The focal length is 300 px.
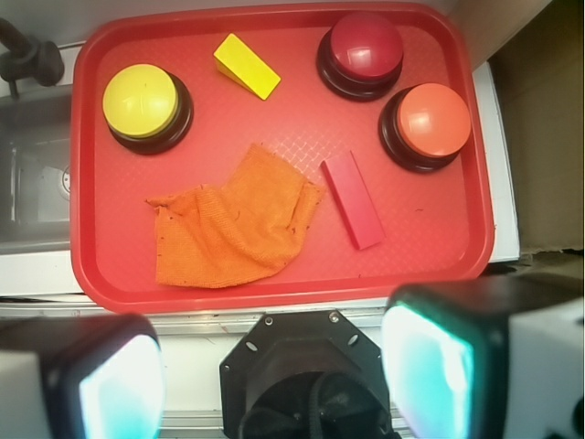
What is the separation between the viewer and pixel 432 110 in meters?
0.277

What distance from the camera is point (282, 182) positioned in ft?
0.944

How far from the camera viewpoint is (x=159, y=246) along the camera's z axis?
28.5cm

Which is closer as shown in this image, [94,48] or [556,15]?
[556,15]

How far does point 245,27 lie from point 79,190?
23.9cm

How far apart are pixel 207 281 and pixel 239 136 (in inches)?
5.72

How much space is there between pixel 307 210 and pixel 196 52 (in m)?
0.204

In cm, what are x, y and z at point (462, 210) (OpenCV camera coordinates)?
(19.1, -1.4, 30.3)

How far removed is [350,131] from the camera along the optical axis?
1.003 feet

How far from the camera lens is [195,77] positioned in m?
0.306

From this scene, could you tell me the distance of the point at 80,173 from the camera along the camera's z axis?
28.9 cm

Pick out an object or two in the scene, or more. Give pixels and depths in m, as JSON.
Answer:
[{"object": "red tray", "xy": [430, 248], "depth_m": 0.299}, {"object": "red button", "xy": [365, 50], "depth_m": 0.279}, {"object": "orange cloth", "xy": [233, 220], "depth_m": 0.277}, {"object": "orange button", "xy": [430, 123], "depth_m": 0.278}, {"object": "yellow button", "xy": [140, 101], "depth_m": 0.268}, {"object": "red bar", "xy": [354, 198], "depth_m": 0.291}]

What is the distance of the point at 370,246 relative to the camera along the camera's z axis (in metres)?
0.298

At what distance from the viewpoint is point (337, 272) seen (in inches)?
11.62

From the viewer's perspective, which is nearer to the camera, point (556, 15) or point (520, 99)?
point (556, 15)

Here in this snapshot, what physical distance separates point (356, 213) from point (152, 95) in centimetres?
21.9

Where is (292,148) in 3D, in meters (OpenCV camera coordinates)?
(0.015, -0.076, 0.303)
